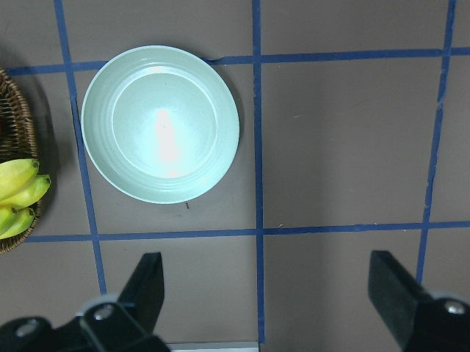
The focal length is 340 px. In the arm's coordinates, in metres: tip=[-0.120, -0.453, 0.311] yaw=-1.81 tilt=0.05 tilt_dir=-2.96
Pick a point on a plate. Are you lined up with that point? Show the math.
Plate: at (160, 128)
Spot straight below the gripper: (249, 146)
Error right in the image ≈ -0.116 m
Error up in the image ≈ 0.026 m
Image right, in the arm's axes = (cos(yaw), sin(yaw)) = (cos(-1.81), sin(-1.81)) = (-0.237, -0.972)
Image up, in the arm's axes = (-sin(yaw), cos(yaw)) = (0.972, -0.237)
Move = error right × image right + error up × image up = -0.116 × (-0.237, -0.972) + 0.026 × (0.972, -0.237) = (0.053, 0.107) m
Goal = tip + move = (-0.120, -0.453) + (0.053, 0.107) = (-0.067, -0.346) m
Distance to move = √(0.053² + 0.107²) = 0.119 m
Lined up (within 0.02 m)? 0.119 ≥ 0.02, so no
